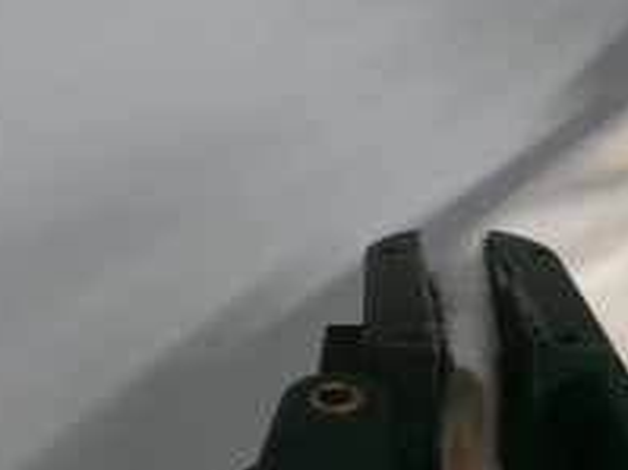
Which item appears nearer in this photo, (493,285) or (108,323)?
(493,285)

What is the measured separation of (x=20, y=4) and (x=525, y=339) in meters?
0.148

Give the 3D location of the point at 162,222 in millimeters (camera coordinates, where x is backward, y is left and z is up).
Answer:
(-143, 30, 2)

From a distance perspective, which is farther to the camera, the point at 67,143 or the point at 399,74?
the point at 399,74

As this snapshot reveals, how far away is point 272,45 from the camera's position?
179mm

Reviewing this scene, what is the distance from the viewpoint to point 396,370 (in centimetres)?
7.7

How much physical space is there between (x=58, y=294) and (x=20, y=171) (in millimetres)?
30

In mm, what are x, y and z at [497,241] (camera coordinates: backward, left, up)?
(-97, -27, -1)

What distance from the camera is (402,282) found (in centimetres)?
9.0

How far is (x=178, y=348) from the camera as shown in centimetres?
13.0

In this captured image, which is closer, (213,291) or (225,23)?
(213,291)

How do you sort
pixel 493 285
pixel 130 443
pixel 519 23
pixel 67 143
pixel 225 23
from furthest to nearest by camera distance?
pixel 519 23
pixel 225 23
pixel 67 143
pixel 130 443
pixel 493 285

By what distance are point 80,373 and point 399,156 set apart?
86 mm

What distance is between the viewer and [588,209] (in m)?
0.137

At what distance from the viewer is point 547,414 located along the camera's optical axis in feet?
0.238

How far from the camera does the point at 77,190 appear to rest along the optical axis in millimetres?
144

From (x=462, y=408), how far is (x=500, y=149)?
103mm

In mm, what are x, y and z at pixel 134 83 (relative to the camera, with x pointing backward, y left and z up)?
(-163, 41, 35)

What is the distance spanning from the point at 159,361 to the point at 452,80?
109 millimetres

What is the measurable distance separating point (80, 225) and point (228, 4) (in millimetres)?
77

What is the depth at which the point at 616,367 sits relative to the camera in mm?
73

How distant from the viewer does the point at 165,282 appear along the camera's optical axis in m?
0.136

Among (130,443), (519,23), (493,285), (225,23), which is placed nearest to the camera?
(493,285)
